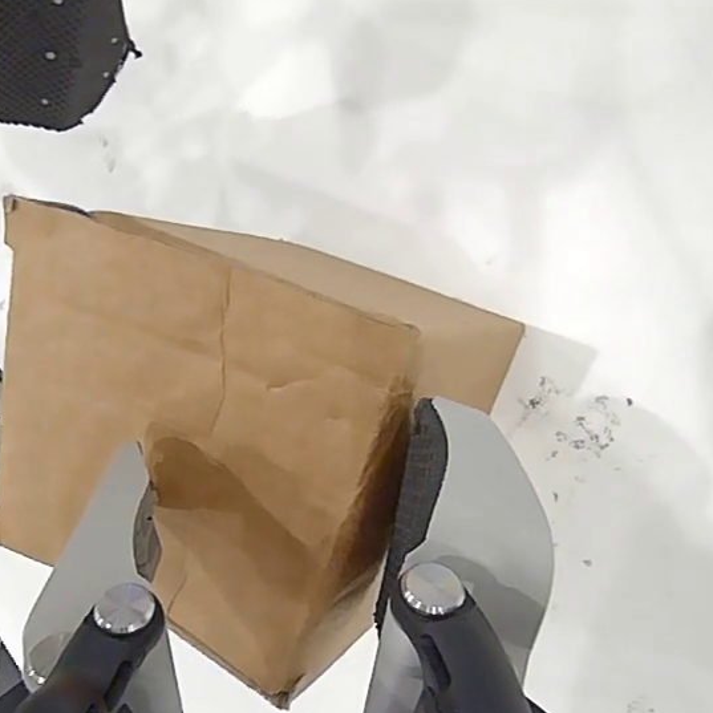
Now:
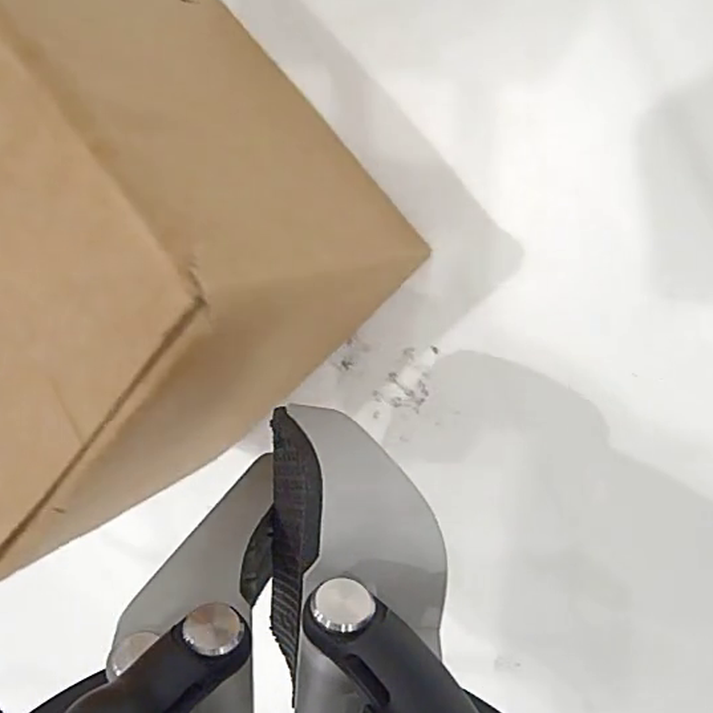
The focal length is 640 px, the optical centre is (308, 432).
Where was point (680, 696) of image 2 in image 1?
out of view
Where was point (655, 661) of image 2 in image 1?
out of view
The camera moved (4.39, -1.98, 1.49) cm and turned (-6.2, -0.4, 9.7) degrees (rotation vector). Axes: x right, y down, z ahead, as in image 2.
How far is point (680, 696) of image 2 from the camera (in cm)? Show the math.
Same point in image 1: out of view, so can't triangulate
Depth ~ 13.6 cm
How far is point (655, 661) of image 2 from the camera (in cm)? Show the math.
Same point in image 1: out of view, so can't triangulate
Depth ~ 13.7 cm
